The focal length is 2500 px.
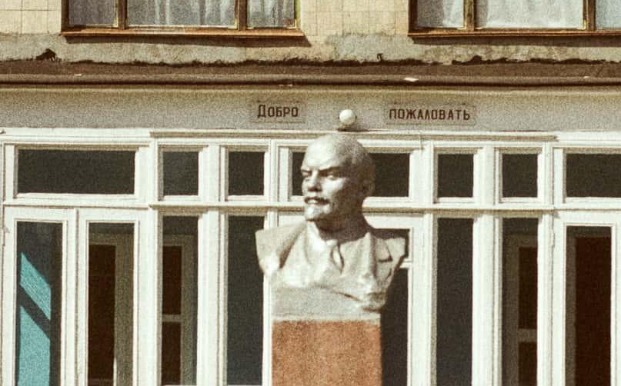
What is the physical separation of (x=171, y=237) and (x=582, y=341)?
3.61 meters

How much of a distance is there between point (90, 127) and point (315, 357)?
645 centimetres

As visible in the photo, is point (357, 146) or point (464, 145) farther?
point (464, 145)

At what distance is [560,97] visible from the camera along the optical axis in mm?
21240

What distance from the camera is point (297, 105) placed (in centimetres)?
2128

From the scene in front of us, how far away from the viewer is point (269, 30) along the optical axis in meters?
21.5

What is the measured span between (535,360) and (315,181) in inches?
260

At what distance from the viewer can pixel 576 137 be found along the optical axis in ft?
69.6

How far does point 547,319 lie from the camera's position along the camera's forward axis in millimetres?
21258

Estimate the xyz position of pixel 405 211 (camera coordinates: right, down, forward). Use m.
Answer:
(0.81, 0.15, 21.31)

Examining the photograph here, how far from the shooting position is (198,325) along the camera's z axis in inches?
842

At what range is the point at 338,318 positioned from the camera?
50.6 ft

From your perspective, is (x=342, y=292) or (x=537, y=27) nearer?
(x=342, y=292)

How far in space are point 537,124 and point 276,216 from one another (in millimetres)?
2353

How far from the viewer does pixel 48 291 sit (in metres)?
21.6

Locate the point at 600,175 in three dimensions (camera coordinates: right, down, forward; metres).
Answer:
(2.47, -0.15, 21.33)

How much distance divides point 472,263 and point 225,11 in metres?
3.05

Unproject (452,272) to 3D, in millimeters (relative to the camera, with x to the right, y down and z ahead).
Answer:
(1217, 681, 21401)

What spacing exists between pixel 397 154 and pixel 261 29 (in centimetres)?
159

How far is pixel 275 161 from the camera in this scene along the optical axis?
839 inches
